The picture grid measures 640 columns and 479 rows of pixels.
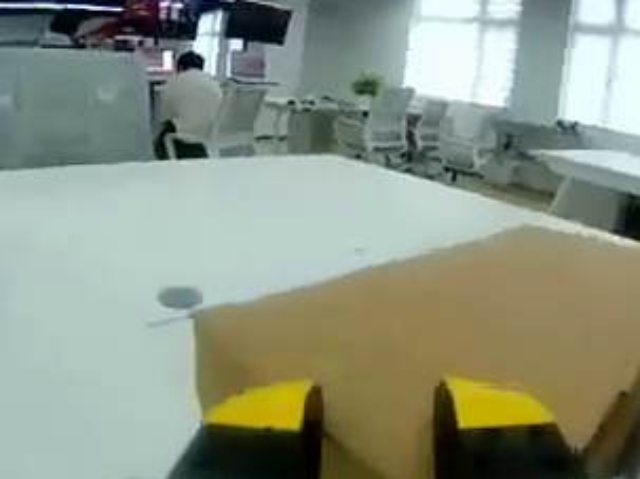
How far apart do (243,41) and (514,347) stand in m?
3.817

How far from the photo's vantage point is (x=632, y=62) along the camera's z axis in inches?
132.56

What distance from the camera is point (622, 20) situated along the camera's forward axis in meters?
3.339

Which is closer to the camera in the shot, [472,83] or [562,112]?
[562,112]

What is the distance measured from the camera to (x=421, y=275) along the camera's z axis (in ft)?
0.751

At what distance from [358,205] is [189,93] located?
2.227 meters

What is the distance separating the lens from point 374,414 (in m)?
0.122

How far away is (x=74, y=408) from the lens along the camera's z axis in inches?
8.90

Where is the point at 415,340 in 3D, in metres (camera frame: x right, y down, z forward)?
(0.036, 0.039, 0.165)

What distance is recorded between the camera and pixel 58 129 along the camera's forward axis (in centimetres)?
86.5

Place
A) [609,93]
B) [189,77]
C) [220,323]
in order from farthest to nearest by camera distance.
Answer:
[609,93], [189,77], [220,323]

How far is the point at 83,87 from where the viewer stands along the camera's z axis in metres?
0.901

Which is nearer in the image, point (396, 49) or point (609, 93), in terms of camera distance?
point (609, 93)

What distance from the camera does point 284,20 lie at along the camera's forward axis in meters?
3.470

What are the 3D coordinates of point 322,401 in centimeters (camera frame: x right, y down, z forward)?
(0.0, 4.7, 12.3)

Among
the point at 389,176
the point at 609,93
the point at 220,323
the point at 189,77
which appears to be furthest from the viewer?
the point at 609,93

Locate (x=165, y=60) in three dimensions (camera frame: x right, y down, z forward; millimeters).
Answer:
(-1227, -1346, 3094)

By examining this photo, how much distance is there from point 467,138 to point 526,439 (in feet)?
14.578

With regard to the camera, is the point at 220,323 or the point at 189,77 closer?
the point at 220,323

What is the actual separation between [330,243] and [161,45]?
3.153 metres

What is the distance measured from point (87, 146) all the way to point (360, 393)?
98.9cm

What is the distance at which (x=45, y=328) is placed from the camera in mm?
295

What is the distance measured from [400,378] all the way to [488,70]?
5105mm
